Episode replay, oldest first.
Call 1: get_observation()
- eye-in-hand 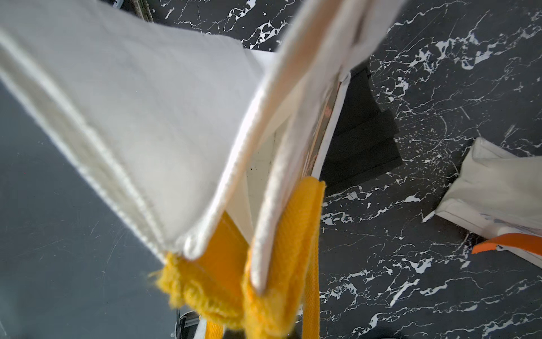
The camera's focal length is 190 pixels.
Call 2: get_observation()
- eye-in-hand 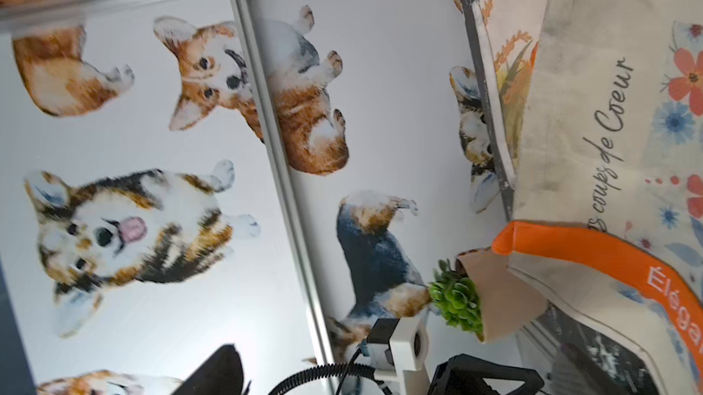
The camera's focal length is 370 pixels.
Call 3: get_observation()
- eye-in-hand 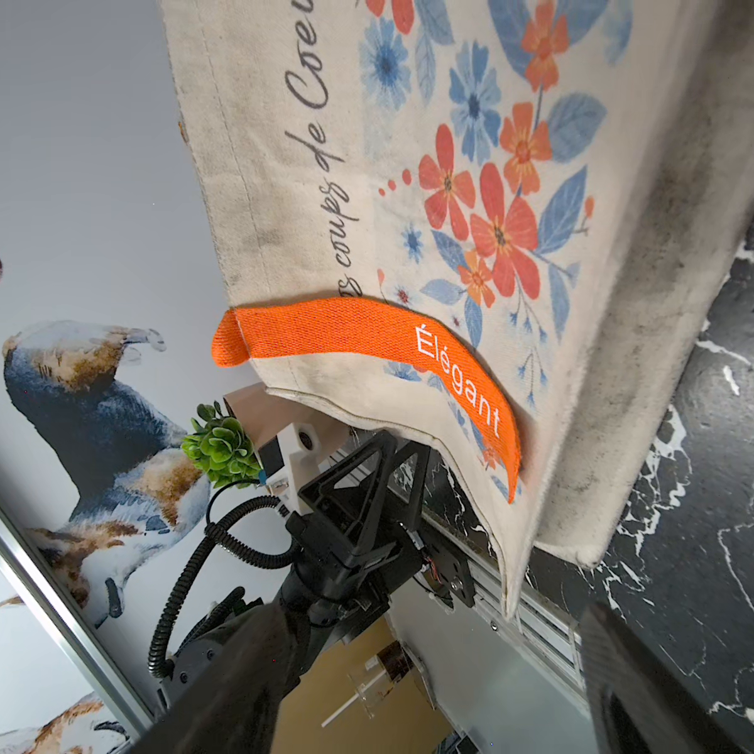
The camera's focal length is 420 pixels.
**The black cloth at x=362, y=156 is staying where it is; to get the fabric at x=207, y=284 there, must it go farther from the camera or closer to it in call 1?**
Farther

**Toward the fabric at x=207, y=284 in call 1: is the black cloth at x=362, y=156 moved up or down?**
Down

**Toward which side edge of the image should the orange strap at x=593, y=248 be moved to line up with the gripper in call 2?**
Left

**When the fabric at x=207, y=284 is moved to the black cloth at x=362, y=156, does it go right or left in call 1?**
Right

